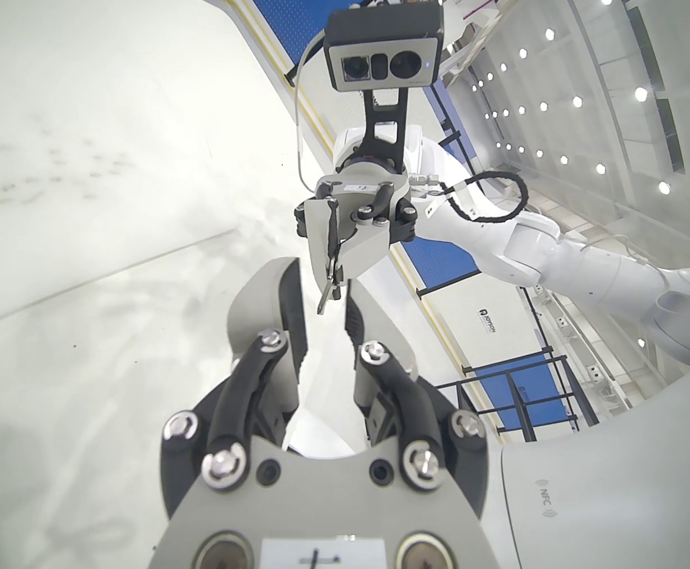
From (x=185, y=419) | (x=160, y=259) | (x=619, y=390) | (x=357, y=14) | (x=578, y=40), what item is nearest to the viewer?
(x=185, y=419)

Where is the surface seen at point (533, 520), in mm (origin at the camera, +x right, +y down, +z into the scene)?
(193, 241, 260)

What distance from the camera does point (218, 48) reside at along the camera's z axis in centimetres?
43.0

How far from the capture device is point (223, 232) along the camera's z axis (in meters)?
0.297

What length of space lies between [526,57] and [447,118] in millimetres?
4887

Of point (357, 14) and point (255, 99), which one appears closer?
point (357, 14)

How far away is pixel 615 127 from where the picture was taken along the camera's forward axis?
4.183 metres

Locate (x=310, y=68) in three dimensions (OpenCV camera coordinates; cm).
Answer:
(-35.8, -223.4, 270.0)

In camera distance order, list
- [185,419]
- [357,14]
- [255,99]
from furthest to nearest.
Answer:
1. [255,99]
2. [357,14]
3. [185,419]

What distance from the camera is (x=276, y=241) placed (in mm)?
380

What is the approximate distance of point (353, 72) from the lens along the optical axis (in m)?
0.162

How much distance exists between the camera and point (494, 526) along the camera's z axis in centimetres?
26.5

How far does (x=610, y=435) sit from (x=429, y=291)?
361.1 centimetres

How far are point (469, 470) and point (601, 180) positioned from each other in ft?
23.251

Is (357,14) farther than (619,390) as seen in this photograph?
No

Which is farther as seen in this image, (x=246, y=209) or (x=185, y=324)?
(x=246, y=209)

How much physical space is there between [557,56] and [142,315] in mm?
7316

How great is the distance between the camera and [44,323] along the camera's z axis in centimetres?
14.2

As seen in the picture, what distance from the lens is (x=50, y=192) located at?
0.162 meters

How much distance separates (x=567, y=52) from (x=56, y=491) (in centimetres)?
726.3

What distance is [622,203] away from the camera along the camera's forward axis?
183.11 inches

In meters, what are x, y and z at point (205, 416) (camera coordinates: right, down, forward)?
(-0.040, 0.038, 0.074)

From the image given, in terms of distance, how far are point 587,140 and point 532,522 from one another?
22.612 ft
